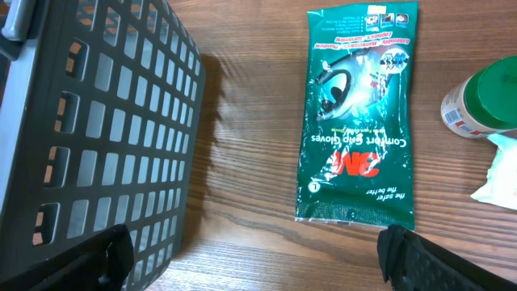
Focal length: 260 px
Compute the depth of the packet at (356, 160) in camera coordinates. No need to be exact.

33 centimetres, roughly.

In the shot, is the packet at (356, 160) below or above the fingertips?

In the shot, the packet at (356, 160) is above the fingertips.

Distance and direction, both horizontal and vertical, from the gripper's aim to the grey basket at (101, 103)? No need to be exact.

12 centimetres left and 1 centimetre up to line up with the grey basket.

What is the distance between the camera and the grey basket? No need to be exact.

About 20 centimetres from the camera.

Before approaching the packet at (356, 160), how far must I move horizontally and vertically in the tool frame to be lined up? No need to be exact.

The sideways and vertical offset from the gripper's axis to the packet at (356, 160) is 12 centimetres right and 9 centimetres down.

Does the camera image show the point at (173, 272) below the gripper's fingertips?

Yes.

